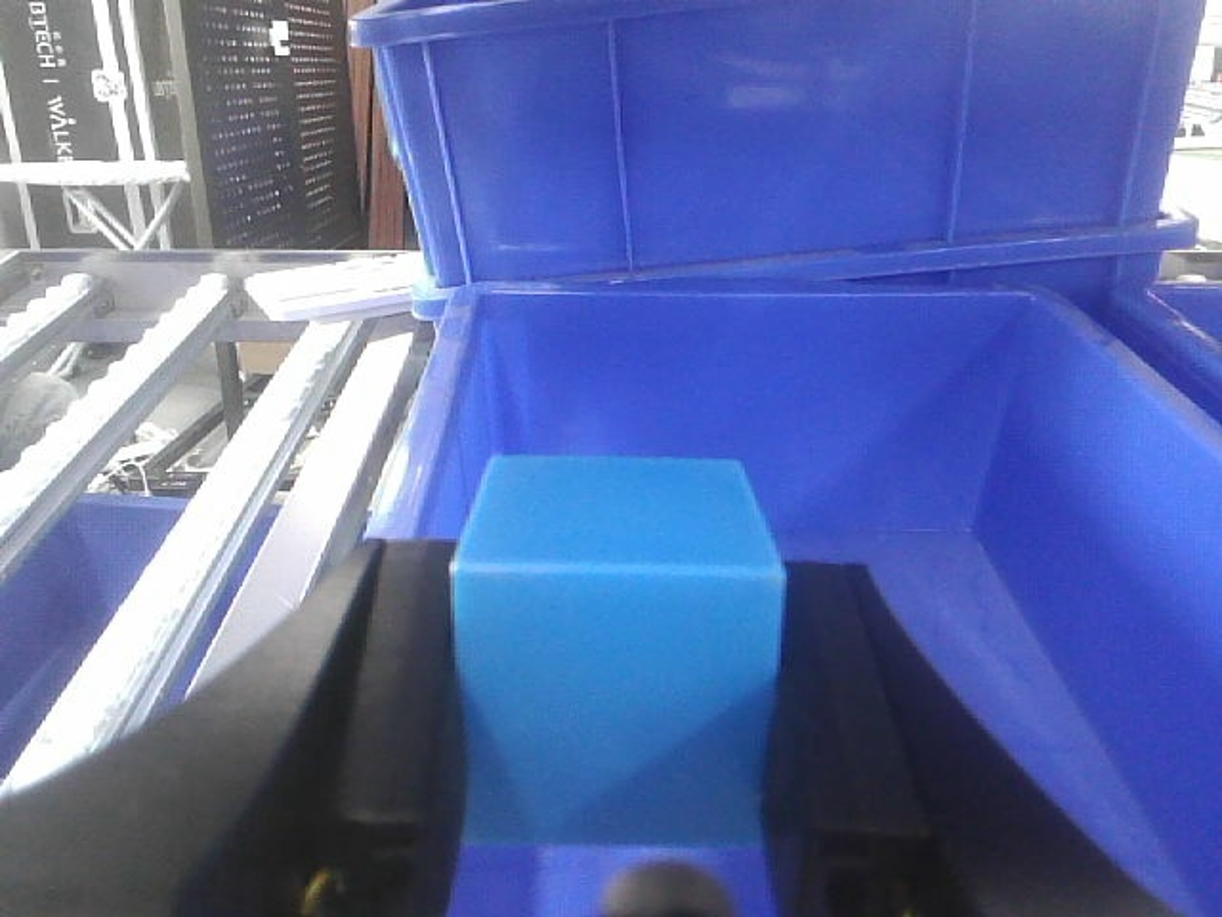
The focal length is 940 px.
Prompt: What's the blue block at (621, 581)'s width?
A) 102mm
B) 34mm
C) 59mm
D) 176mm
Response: B

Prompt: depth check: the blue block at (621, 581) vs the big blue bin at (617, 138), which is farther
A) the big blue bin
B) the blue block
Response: A

